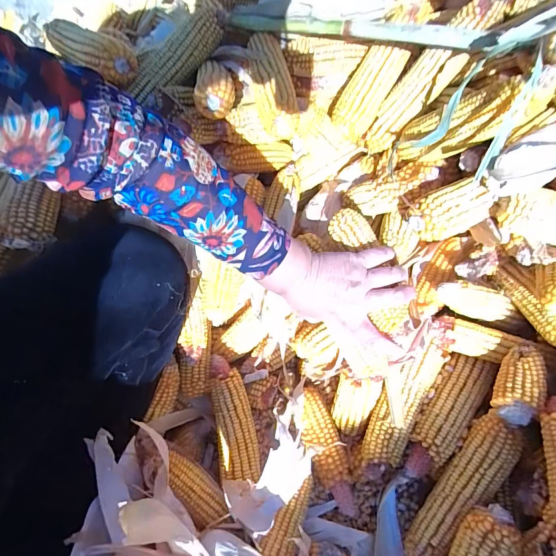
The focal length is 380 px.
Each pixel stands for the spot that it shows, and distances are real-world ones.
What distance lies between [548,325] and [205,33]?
1.835ft

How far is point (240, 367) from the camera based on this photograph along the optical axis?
55.8 centimetres

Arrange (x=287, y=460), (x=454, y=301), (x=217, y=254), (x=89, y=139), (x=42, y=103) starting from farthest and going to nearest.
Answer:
(x=454, y=301) → (x=287, y=460) → (x=217, y=254) → (x=89, y=139) → (x=42, y=103)

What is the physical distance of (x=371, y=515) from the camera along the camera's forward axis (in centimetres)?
49.6

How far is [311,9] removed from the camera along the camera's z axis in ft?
1.518

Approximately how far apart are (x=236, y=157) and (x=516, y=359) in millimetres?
435

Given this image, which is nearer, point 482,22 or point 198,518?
point 482,22

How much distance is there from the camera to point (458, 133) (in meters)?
0.409

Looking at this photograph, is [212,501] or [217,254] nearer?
[217,254]

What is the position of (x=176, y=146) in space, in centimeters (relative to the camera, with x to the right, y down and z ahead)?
(-7.8, -10.1, 29.1)

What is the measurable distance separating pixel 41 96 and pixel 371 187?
39.5 centimetres

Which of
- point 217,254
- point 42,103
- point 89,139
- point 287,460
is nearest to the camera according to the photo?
point 42,103

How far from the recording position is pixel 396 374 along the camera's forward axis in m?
0.483

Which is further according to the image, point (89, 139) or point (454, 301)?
point (454, 301)

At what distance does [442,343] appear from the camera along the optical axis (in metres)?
0.478

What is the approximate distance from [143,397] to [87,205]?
25.1cm

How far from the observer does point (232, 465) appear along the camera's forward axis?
49.7 cm

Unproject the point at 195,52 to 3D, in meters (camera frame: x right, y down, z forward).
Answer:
(-0.112, -0.307, 0.514)

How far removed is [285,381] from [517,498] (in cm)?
31.7

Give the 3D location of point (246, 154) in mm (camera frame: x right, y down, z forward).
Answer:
(-44, -176, 535)

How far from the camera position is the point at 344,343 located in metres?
0.503

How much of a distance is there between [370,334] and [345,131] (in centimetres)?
28.9

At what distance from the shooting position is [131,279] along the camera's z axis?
0.394m
